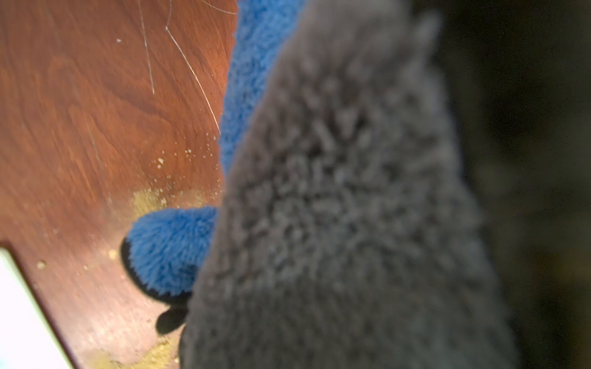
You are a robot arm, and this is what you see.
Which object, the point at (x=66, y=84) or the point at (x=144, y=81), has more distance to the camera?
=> The point at (x=144, y=81)
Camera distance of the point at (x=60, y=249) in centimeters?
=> 11.5 cm
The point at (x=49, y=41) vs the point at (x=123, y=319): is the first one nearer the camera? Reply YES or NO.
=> YES
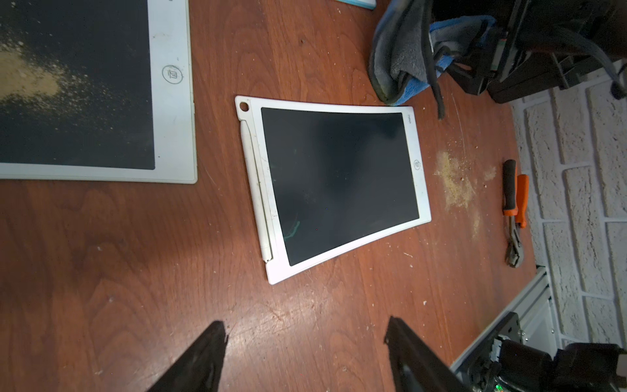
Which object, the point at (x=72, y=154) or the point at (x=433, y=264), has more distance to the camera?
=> The point at (x=433, y=264)
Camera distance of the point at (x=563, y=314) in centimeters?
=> 52.3 cm
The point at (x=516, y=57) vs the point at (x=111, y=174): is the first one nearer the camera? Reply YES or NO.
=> NO
